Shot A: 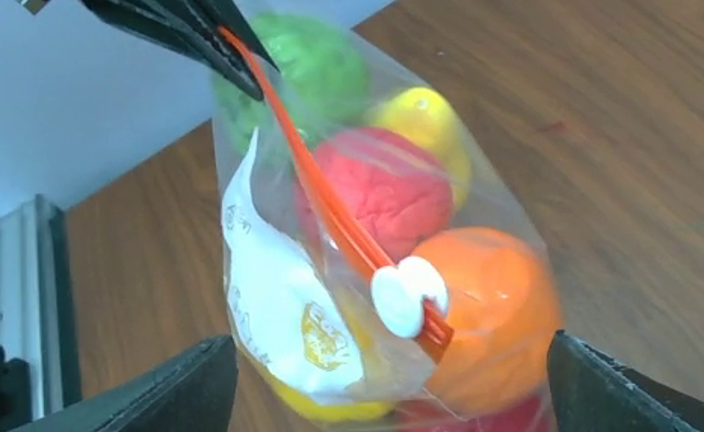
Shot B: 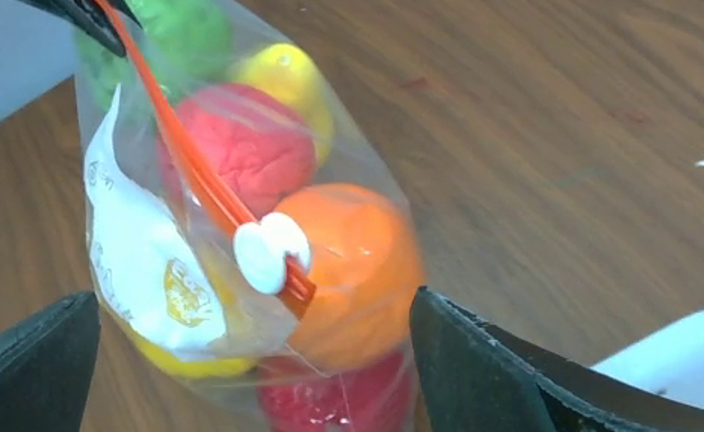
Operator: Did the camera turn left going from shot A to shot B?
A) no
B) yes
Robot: A
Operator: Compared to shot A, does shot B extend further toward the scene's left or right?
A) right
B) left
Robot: A
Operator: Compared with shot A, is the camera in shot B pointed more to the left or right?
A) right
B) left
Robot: A
